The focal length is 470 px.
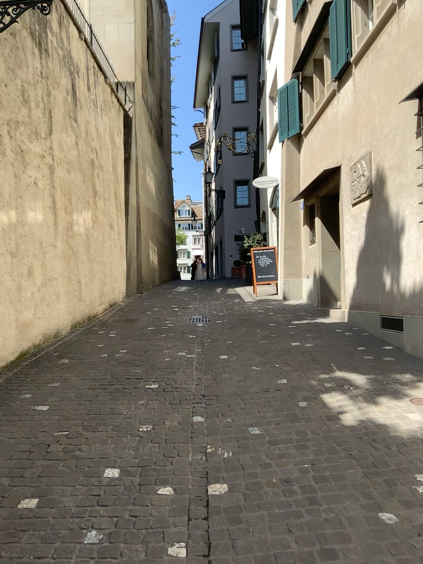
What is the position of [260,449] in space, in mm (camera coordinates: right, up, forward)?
(320, -1136, 3158)

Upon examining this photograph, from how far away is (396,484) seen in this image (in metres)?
2.67

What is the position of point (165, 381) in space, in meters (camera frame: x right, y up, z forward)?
(-0.46, -0.99, 4.63)

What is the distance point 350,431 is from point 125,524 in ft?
5.72

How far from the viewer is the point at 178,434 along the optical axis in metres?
3.44

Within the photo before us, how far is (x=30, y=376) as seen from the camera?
4.79 meters

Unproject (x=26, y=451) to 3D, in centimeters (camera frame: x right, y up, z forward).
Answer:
(-125, -115, 315)

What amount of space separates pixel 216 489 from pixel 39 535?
0.96 meters

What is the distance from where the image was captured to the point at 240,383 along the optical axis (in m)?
4.53

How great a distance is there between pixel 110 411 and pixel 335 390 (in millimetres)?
1987

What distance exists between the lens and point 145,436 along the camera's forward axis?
134 inches

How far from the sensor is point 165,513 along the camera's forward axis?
2.49m

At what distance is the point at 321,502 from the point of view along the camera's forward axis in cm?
252

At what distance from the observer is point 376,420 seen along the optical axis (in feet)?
11.7

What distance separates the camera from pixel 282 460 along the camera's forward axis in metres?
3.00
